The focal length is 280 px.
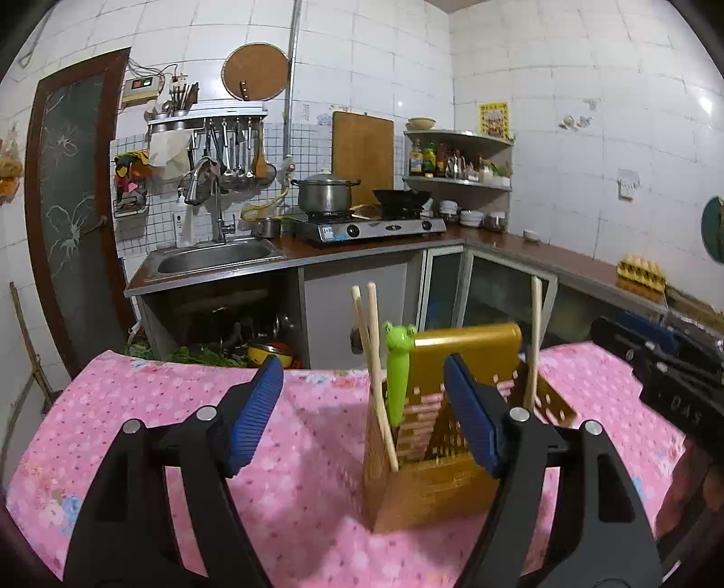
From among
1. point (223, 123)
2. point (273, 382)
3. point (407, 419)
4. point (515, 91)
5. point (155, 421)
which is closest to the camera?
point (273, 382)

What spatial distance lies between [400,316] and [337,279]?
46.0cm

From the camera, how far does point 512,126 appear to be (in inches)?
57.78

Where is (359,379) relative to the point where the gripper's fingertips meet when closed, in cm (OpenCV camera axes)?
(-0.2, 9.2, 24.7)

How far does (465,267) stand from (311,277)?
845 mm

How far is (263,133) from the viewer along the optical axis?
1177mm

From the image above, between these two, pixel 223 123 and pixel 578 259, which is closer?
pixel 223 123

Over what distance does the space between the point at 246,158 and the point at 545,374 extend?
4.592 feet

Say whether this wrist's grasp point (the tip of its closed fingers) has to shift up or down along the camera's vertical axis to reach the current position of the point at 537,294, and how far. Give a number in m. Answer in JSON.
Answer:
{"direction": "up", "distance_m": 0.030}

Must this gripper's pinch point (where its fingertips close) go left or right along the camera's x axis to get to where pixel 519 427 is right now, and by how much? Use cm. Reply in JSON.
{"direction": "right", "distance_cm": 4.5}

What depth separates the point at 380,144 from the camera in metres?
1.569

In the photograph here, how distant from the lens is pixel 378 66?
138.3cm

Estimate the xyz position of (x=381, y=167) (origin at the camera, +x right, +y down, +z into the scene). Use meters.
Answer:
(0.126, -0.755, 1.627)

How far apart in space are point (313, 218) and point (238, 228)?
39.5 centimetres

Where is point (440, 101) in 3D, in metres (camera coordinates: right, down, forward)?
(0.607, -1.427, 1.727)

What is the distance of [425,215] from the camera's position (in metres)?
1.535

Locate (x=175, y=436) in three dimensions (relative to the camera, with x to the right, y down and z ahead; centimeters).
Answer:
(-5.3, 4.2, 5.8)

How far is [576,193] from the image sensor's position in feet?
4.042

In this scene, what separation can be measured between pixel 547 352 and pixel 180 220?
1426mm

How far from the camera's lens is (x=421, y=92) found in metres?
1.615

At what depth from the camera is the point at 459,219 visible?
1886 mm

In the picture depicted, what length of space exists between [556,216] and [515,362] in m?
1.681

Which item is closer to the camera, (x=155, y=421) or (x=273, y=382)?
(x=273, y=382)

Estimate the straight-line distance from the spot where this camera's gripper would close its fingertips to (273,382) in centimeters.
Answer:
4.5

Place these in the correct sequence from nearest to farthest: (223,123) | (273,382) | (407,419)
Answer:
(273,382), (407,419), (223,123)

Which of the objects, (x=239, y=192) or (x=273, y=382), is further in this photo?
(x=239, y=192)

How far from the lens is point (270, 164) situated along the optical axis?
1.244m
